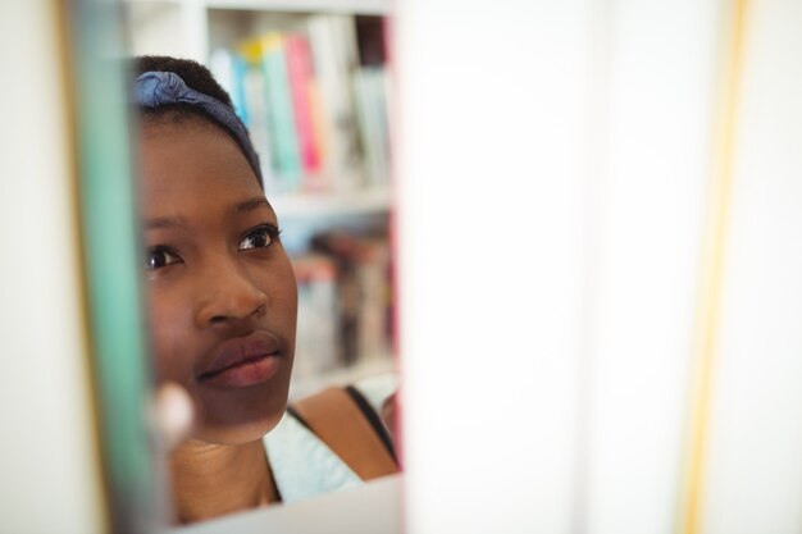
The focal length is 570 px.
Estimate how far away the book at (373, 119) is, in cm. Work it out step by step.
Opposite edges: (368, 67), (376, 186)
Real size ≈ 13.7 cm
Size in the image = √((376 − 368)² + (186 − 67)²) = 119 px
Depth = focal length × real size / size in the image = 570 × 13.7 / 119 = 65.6 cm
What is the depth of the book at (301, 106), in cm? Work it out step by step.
Opposite edges: (295, 34), (312, 179)
Real size ≈ 17.3 cm
Size in the image = √((312 − 295)² + (179 − 34)²) = 146 px
Depth = focal length × real size / size in the image = 570 × 17.3 / 146 = 67.5 cm
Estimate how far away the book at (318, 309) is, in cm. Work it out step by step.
Opposite edges: (314, 254), (313, 376)
Real size ≈ 16.7 cm
Size in the image = √((314 − 313)² + (376 − 254)²) = 122 px
Depth = focal length × real size / size in the image = 570 × 16.7 / 122 = 78.0 cm
